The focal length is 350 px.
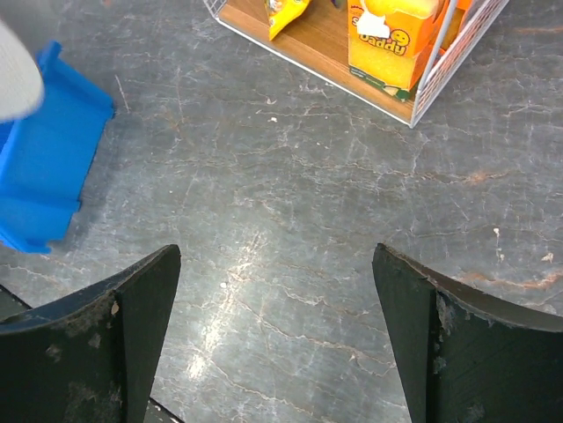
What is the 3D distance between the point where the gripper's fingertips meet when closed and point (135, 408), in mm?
75

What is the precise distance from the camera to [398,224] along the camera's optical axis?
35.6 cm

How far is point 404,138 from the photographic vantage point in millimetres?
371

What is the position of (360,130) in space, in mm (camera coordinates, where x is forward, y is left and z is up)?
(385, -90, 91)

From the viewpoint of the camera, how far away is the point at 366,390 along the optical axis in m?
0.33

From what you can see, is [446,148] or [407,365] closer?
[407,365]

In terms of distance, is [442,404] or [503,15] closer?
[442,404]

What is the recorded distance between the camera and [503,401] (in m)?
0.07

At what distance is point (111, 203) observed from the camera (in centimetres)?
45.0

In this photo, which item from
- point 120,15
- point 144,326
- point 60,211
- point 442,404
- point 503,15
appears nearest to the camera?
point 442,404

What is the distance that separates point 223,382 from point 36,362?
1.133 ft

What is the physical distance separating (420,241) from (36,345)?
34.1 centimetres

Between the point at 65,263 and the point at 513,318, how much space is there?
50.6 centimetres

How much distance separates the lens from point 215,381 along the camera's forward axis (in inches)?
14.64

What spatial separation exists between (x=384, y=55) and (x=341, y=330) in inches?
10.61

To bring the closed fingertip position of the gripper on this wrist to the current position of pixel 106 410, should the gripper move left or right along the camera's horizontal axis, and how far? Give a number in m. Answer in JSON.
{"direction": "left", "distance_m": 0.042}

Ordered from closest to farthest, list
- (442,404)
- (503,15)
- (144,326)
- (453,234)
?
(442,404), (144,326), (453,234), (503,15)

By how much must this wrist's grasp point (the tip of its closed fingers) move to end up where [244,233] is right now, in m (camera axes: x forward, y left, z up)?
(0.247, 0.039, -0.007)

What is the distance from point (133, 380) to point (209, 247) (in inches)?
11.95

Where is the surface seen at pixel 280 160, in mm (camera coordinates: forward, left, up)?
(402, 0, 60)

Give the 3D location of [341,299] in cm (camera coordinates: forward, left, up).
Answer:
(35.6, -6.4, -9.0)

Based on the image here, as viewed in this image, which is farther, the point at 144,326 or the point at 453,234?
the point at 453,234

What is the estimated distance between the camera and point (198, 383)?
0.38 m

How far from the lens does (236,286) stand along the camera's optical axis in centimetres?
38.6

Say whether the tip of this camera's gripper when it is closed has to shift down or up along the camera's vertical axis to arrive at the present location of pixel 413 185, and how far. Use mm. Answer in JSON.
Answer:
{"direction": "up", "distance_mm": 46}

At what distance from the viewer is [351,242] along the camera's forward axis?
14.34 inches

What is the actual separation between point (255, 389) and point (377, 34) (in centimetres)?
35.7
